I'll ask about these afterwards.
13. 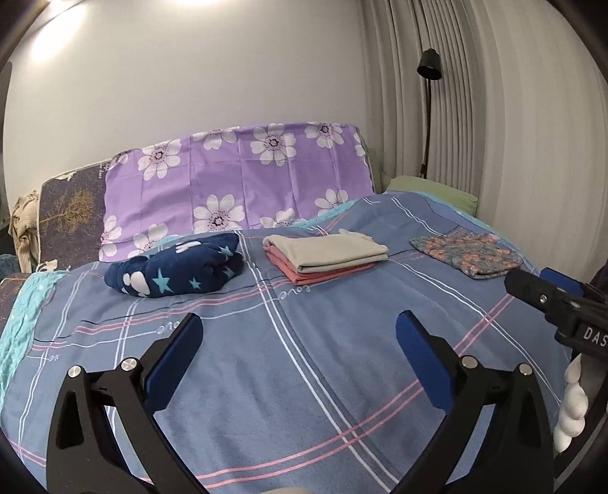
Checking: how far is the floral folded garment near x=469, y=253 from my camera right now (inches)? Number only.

19.0

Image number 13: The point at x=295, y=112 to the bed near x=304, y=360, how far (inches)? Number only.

53.8

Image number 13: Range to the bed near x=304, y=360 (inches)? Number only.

11.8

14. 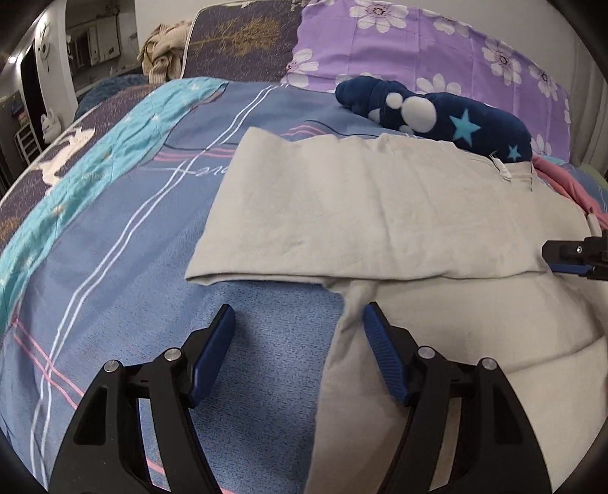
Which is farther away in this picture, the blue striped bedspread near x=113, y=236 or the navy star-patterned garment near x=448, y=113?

navy star-patterned garment

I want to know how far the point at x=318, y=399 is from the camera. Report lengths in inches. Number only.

3.6

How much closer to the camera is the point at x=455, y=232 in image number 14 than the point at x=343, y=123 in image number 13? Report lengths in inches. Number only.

44.8

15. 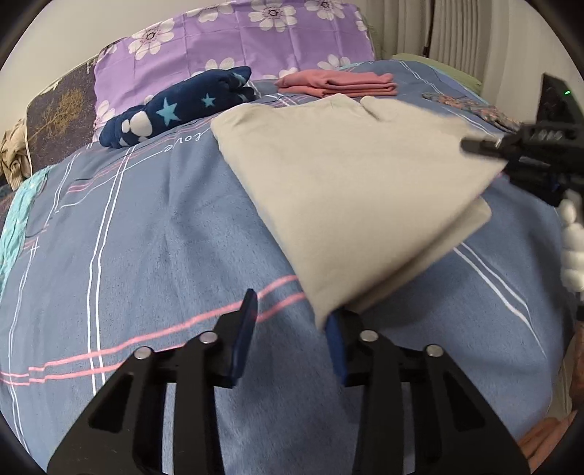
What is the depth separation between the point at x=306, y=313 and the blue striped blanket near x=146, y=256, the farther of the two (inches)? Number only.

1.3

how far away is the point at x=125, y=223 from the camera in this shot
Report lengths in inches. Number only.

7.4

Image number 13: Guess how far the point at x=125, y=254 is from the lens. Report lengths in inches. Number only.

31.8

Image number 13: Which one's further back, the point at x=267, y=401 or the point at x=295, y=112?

point at x=295, y=112

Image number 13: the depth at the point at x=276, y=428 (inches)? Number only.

8.0

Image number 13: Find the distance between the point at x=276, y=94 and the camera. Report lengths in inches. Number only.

46.3

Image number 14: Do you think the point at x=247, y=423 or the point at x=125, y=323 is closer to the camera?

point at x=247, y=423

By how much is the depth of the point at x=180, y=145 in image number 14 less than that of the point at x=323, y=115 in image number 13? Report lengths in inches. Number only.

40.0

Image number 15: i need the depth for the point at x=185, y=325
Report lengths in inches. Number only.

4.7

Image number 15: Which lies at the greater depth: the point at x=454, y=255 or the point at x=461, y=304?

point at x=454, y=255

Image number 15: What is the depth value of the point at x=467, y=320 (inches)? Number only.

4.3

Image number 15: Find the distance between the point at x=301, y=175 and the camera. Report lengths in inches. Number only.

6.4

